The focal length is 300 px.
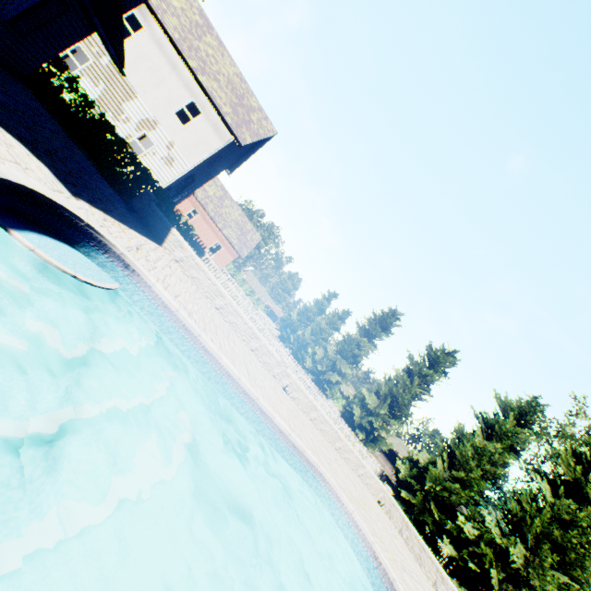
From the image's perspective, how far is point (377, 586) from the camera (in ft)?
26.9

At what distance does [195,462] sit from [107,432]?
3.24 m

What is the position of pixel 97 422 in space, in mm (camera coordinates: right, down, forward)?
(-3480, 2231, 5191)

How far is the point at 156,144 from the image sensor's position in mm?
18047

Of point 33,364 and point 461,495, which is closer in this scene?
point 33,364

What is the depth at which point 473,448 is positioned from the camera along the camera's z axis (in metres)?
18.2

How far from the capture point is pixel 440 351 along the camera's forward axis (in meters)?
24.3

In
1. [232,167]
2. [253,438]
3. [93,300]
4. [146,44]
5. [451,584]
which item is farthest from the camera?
[232,167]

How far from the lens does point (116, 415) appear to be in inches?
227

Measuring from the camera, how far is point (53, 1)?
803cm

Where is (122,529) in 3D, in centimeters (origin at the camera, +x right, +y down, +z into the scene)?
(-299, 404, 510)

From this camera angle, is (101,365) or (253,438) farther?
(253,438)

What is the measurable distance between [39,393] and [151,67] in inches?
787

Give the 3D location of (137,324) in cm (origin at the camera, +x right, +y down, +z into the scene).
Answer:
(-385, 71, 719)

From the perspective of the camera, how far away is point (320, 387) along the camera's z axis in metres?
34.9

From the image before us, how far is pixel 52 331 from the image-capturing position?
4.96m

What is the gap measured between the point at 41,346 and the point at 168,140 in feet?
57.6

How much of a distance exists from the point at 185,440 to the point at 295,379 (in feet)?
22.5

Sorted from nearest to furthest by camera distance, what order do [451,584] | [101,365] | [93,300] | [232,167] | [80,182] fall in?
[101,365] < [93,300] < [80,182] < [451,584] < [232,167]

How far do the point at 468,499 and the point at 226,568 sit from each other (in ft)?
59.1

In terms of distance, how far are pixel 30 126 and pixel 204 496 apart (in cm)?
1011

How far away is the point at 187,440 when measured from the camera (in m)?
8.15
